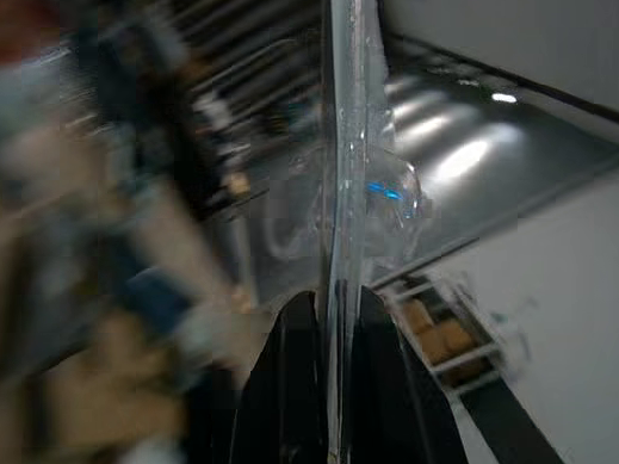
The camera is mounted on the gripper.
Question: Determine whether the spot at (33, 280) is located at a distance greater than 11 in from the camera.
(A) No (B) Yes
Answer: (A)

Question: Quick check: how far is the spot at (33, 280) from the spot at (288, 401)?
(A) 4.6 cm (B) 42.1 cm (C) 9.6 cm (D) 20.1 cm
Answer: (D)

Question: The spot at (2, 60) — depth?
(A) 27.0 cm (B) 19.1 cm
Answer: (B)

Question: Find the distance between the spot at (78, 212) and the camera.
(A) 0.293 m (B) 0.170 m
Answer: (A)

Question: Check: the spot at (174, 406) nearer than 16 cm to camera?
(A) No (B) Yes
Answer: (A)

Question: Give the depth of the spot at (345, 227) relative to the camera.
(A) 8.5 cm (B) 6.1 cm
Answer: (A)

